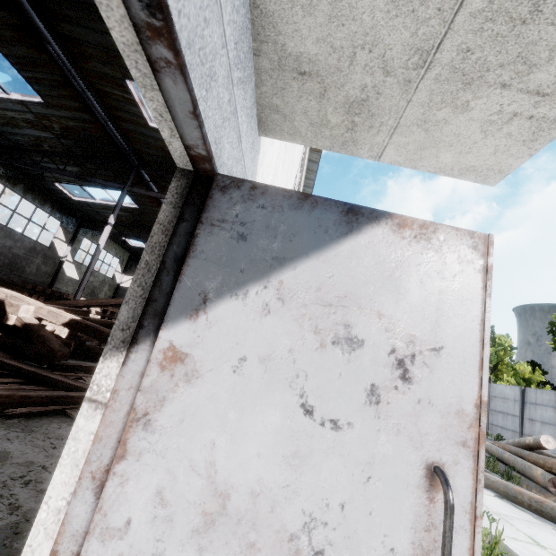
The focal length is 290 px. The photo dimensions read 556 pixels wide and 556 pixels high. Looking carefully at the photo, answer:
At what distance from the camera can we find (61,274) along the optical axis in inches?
836

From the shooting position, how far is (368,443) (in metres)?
0.96

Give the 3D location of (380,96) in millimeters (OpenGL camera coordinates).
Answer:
(499, 883, -1389)

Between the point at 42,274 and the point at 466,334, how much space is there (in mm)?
25059

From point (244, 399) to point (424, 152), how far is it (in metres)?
1.63

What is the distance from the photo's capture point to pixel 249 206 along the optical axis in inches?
46.5

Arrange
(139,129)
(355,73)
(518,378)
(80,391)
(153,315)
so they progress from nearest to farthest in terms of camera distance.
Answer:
(153,315), (355,73), (80,391), (139,129), (518,378)

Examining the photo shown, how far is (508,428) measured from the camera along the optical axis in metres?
19.1

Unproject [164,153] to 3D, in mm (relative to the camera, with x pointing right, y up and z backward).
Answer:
(-4861, 5321, -12254)

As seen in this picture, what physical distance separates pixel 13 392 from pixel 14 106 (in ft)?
43.3

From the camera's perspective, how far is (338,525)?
894 mm

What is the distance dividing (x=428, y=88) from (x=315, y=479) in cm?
165

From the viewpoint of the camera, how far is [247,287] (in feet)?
3.58

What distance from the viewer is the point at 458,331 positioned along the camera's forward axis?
3.47ft

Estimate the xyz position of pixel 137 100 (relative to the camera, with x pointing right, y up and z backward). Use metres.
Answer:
(-4.77, 6.01, -9.70)

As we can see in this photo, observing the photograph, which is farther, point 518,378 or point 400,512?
point 518,378

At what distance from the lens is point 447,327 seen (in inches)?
41.8

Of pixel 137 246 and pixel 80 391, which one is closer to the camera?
pixel 80 391

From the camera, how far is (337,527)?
0.89 m

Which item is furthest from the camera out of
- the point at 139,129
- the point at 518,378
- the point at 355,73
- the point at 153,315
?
the point at 518,378

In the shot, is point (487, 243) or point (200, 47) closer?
point (200, 47)

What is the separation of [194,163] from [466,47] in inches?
46.0

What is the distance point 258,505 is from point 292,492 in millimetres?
112
